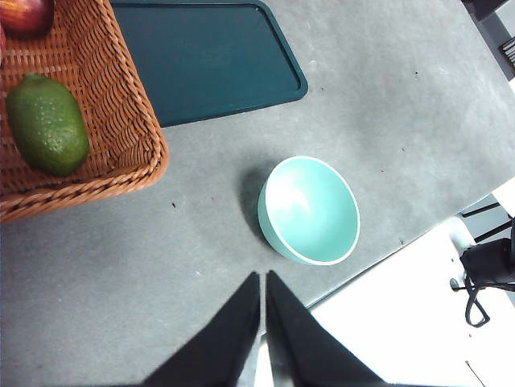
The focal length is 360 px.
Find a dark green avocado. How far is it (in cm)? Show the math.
Position in the image: (47, 122)
Edge pixels: (29, 73), (65, 176)
Apparent size = √((65 − 29)² + (176 − 73)²) = 109 px
True size ≈ 8.6 cm
Depth = focal length × true size / apparent size = 360 × 8.6 / 109 = 28.4 cm
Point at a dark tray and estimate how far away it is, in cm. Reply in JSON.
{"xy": [205, 52], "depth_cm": 45.9}
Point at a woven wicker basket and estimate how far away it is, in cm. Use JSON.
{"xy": [121, 121], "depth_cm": 33.4}
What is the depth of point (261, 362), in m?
0.355
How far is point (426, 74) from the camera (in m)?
0.713
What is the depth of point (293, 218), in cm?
43.7
